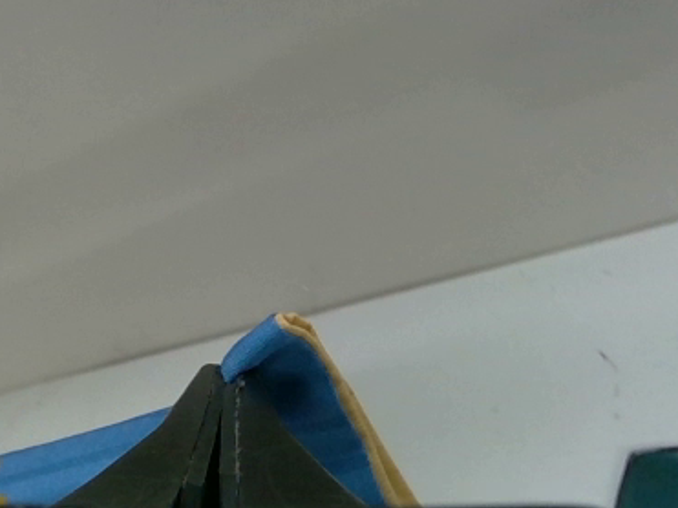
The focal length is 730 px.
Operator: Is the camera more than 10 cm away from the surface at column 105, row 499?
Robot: no
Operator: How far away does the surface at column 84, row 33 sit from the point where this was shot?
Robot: 49.6 cm
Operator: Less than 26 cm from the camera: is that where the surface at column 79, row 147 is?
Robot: no
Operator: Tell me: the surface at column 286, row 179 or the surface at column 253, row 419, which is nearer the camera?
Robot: the surface at column 253, row 419
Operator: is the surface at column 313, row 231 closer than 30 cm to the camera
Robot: no
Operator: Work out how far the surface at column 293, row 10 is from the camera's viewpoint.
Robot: 49.4 cm
